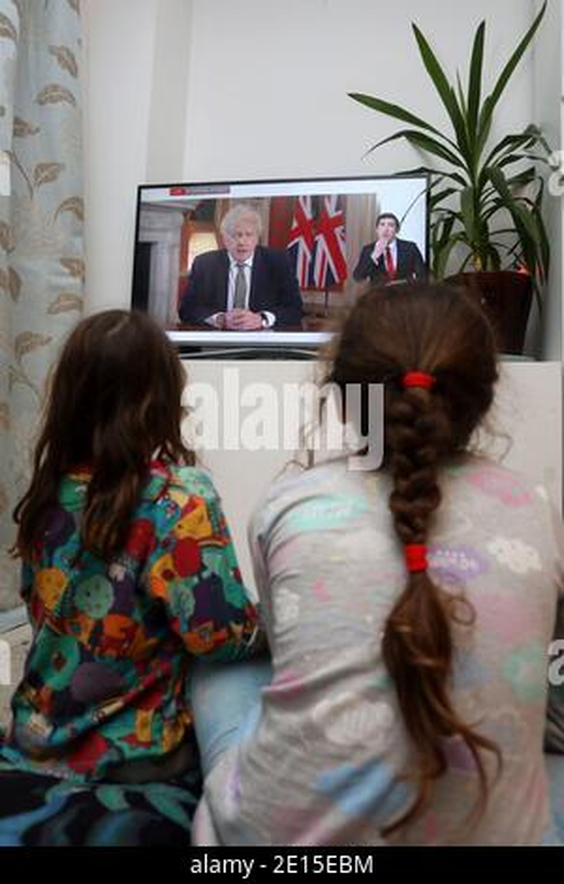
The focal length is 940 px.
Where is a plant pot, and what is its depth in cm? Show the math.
Pixel: (501, 303)
Edges: (482, 271), (523, 345)
Apparent size = √((523 - 482)² + (345 - 271)²) = 85 px
Physical size ≈ 20.0 cm
Distance from the camera = focal length × physical size / apparent size = 940 × 20.0 / 85 = 221.2 cm
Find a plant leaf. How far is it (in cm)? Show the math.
Pixel: (442, 91)
Edges: (416, 25), (467, 160)
Apparent size = √((467 - 416)² + (160 - 25)²) = 144 px
Physical size ≈ 35.6 cm
Distance from the camera = focal length × physical size / apparent size = 940 × 35.6 / 144 = 232.4 cm
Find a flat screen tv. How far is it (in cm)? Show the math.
Pixel: (267, 258)
Edges: (132, 288), (425, 224)
Apparent size = √((425 - 132)² + (288 - 224)²) = 300 px
Physical size ≈ 77.2 cm
Distance from the camera = focal length × physical size / apparent size = 940 × 77.2 / 300 = 241.9 cm
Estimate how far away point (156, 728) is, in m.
1.332
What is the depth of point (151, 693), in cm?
133.8
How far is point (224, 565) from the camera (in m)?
1.333
